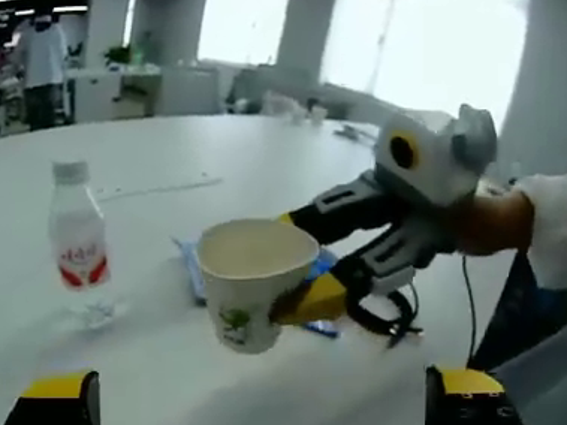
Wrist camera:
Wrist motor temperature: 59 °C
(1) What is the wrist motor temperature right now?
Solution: The wrist motor temperature is 59 °C.
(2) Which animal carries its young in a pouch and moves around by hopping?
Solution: A kangaroo carries its young in a pouch and moves by hopping.
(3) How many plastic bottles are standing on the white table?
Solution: Just one
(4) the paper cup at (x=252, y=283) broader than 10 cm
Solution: No.
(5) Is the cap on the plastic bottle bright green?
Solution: No, the cap is white
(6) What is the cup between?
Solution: The cup is between the black and yellow fingers of a grey gripper.
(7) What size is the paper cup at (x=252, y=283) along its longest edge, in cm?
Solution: I'd put the paper cup at (x=252, y=283) at 9.2 cm.
